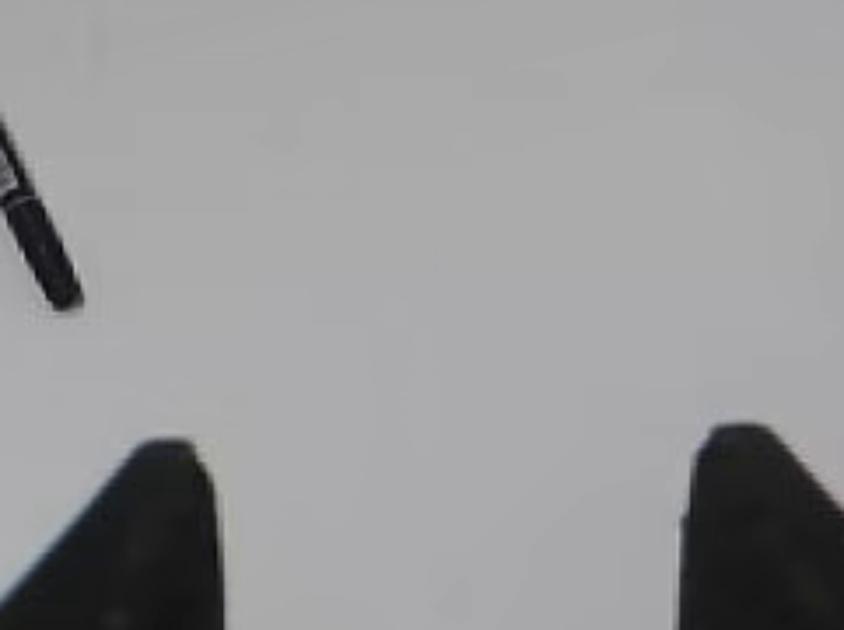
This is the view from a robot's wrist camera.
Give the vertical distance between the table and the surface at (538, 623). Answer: 0 mm
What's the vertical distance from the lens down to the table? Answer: 338 mm
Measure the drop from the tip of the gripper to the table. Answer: 226 mm
